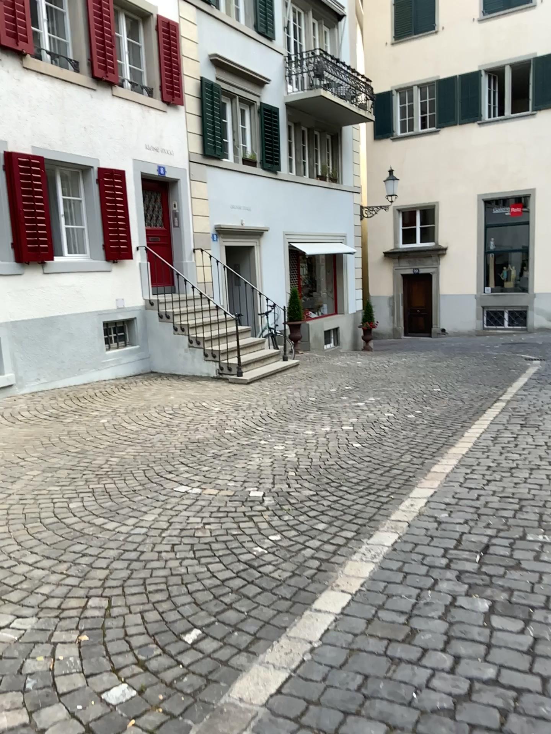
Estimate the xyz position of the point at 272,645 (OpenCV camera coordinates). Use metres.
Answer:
(-0.02, 1.09, 2.37)

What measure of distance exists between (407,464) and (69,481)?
8.30ft

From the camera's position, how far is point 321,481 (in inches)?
173

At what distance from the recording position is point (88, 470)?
4641mm

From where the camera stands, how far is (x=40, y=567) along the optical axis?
3031mm

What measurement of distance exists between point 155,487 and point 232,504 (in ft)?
2.15

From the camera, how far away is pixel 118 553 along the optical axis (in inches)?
127

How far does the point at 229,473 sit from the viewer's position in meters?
4.63

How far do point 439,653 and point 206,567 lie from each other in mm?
1247

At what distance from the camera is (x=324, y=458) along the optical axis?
4.96 metres

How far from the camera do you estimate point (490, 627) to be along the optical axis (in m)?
2.42

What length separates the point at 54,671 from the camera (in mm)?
2199

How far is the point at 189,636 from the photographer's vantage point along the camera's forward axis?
243 centimetres

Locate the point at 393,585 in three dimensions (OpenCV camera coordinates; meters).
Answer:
(0.54, 1.02, 2.82)

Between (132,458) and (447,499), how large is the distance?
98.4 inches

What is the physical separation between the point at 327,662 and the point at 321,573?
0.75m

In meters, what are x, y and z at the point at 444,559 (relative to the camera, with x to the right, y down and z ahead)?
(0.85, 0.98, 3.07)
